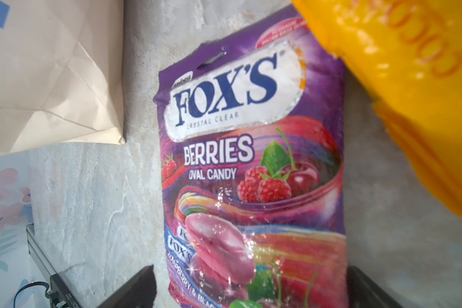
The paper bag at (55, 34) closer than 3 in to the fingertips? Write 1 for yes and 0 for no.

0

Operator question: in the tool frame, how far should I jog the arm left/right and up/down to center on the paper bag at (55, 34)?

4.6 in left, 4.0 in up

